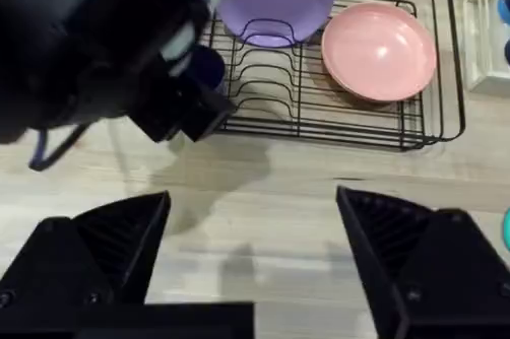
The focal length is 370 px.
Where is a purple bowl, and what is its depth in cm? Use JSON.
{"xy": [274, 15], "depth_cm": 57.4}
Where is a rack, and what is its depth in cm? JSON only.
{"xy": [292, 103], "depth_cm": 58.1}
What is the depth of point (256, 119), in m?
0.561
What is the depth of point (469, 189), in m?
0.553
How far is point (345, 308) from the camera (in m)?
0.497
